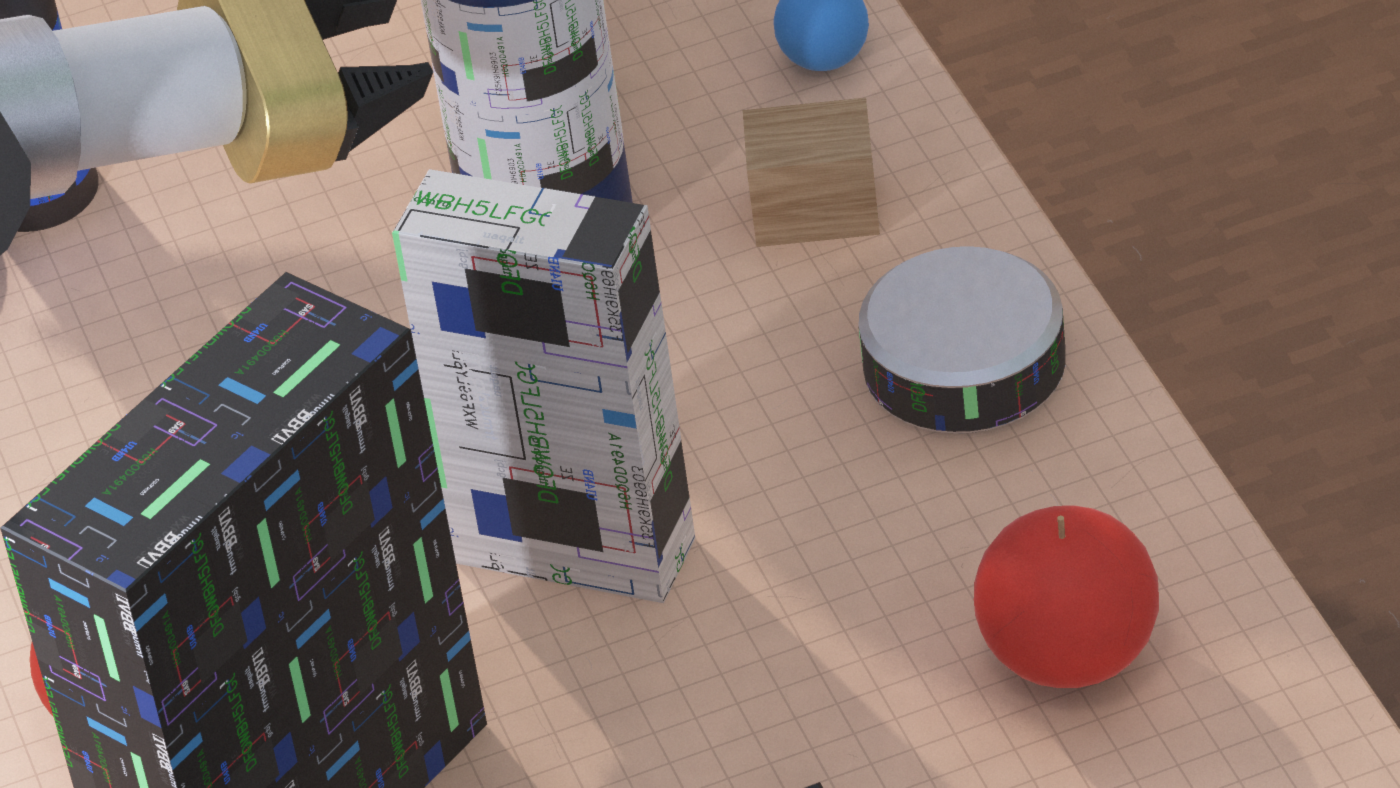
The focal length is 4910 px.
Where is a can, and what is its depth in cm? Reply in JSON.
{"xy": [962, 339], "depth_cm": 202.6}
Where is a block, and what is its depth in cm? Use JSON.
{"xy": [810, 172], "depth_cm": 210.5}
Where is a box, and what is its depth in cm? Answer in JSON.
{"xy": [547, 383], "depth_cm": 191.4}
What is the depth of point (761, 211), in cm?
211.9
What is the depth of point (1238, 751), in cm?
189.4
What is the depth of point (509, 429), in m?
1.94
